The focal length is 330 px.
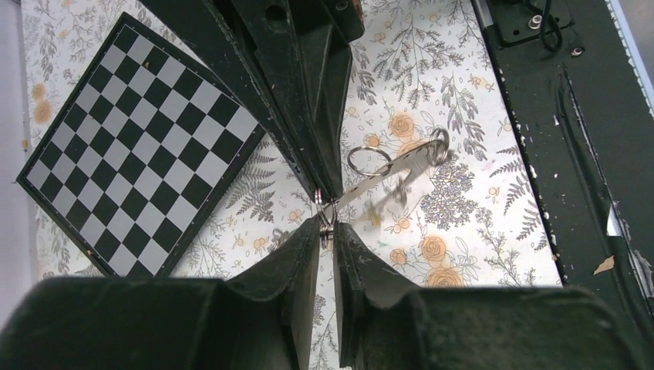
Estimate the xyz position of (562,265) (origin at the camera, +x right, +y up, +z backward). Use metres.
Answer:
(0.240, -0.079, -0.336)

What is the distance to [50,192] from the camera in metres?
0.498

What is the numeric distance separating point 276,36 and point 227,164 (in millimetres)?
331

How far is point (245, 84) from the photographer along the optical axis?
0.414ft

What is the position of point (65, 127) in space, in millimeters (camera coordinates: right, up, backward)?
(-406, 94, -506)

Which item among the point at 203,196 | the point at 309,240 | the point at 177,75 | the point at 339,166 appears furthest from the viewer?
the point at 177,75

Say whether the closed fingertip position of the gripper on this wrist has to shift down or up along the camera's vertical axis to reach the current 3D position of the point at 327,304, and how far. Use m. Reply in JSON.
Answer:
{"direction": "down", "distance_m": 0.119}

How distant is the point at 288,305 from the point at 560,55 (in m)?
0.420

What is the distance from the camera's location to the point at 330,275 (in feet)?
1.299

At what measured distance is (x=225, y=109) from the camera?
43.6 centimetres

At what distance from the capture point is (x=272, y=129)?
0.134 metres

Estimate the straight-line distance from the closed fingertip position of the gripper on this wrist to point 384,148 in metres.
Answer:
0.266

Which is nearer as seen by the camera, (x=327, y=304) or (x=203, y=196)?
(x=327, y=304)

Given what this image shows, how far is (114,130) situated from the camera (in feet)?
1.573

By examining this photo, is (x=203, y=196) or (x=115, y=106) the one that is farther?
(x=115, y=106)

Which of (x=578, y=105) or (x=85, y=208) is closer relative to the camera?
(x=578, y=105)

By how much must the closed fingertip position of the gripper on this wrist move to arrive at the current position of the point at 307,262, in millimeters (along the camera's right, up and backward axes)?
(-5, -5, 42)

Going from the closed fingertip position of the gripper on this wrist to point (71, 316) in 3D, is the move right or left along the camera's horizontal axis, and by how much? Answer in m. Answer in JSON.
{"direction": "left", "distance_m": 0.022}

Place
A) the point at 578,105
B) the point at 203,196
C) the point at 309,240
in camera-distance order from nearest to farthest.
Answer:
the point at 309,240, the point at 578,105, the point at 203,196

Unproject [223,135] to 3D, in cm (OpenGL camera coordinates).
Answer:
(-13.7, 6.9, -43.2)

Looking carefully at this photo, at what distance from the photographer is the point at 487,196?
0.363 meters

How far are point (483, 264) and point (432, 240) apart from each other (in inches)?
2.30

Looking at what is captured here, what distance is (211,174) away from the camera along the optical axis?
429mm

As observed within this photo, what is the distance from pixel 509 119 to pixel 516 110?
0.040ft

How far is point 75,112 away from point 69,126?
2.3 centimetres

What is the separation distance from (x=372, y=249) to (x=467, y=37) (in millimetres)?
274

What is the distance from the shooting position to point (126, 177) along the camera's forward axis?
0.464 meters
